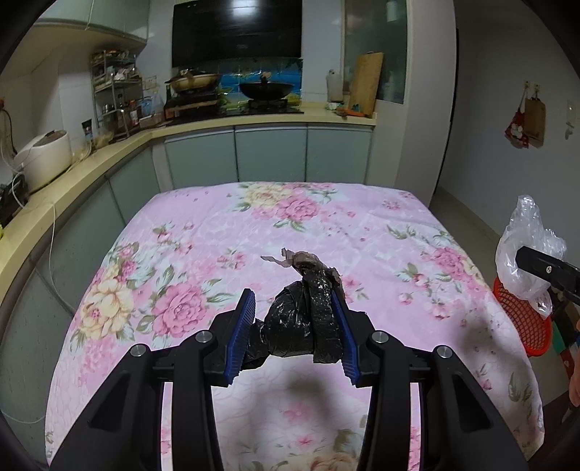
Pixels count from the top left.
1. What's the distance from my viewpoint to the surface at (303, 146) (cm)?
107.5
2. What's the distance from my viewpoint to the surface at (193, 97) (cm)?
91.0
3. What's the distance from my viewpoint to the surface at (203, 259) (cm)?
30.7
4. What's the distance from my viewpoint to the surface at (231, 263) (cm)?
30.6
